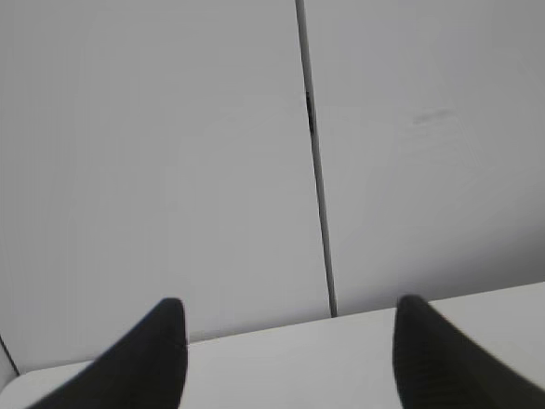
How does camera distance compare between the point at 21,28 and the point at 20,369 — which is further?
the point at 20,369

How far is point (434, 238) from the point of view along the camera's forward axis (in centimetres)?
56.6

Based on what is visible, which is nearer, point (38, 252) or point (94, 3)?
point (94, 3)

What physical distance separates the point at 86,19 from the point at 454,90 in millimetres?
367

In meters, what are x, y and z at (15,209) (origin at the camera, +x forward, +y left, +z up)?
(0.476, 0.263, -0.005)

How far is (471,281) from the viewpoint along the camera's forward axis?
603 millimetres

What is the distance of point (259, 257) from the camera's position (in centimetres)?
54.2

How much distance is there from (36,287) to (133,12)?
31.5 cm

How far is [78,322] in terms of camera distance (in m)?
0.543

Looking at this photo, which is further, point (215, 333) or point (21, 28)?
point (215, 333)

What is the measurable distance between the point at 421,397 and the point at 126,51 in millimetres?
407

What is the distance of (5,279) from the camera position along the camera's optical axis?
50.6 cm

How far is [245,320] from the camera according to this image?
577 mm

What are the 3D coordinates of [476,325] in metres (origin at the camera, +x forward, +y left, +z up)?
(0.500, -0.222, -0.132)

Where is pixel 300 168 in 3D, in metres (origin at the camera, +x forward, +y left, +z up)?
(0.500, -0.031, 0.039)

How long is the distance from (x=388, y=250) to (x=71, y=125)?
38.1 centimetres

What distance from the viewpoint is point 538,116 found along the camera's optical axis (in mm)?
512

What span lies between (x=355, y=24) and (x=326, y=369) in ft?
1.139

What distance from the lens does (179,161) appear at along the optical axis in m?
0.478

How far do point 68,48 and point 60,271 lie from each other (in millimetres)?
241

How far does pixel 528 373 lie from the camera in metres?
0.434
